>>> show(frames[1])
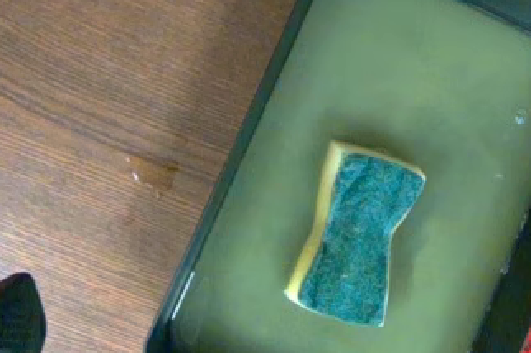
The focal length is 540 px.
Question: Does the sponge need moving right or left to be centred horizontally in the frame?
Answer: left

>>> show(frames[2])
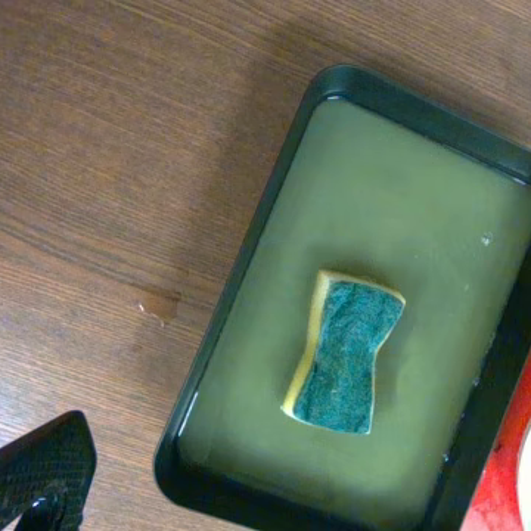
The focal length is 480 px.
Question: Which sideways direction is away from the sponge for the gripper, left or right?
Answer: left

